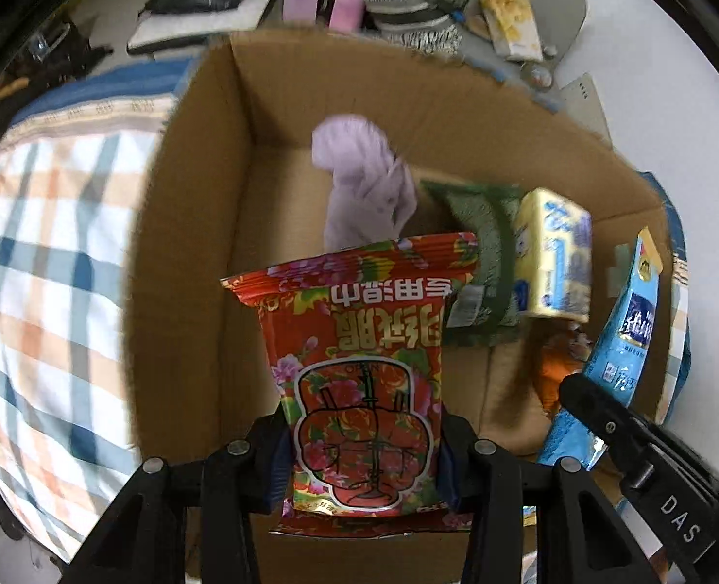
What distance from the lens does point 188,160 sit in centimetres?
10.0

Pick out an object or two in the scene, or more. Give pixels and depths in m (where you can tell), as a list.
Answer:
- checked blue-orange cloth (41, 273)
- cardboard box (201, 234): 0.128 m
- green pack (483, 268): 0.164 m
- red floral packet (364, 370): 0.081 m
- yellow-and-blue carton (554, 263): 0.171 m

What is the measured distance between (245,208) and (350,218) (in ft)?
0.247

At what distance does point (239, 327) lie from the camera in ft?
0.584

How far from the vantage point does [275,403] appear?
0.594ft

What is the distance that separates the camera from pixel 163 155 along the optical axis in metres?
0.082

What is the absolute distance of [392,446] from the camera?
0.257ft

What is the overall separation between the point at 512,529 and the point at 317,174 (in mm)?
206

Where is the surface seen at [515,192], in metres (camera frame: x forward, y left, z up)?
(0.193, -0.116, 0.076)

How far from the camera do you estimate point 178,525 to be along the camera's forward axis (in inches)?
1.91

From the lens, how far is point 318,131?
149mm

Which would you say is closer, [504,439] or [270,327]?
[270,327]

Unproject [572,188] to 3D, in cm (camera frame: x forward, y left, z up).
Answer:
(18.1, -16.7, 8.5)

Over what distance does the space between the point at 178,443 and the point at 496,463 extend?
5.04 inches

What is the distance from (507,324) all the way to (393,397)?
135 millimetres

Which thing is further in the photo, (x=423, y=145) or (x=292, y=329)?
(x=423, y=145)

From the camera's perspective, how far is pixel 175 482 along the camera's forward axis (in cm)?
5.8

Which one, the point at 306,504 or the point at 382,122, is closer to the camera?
the point at 306,504
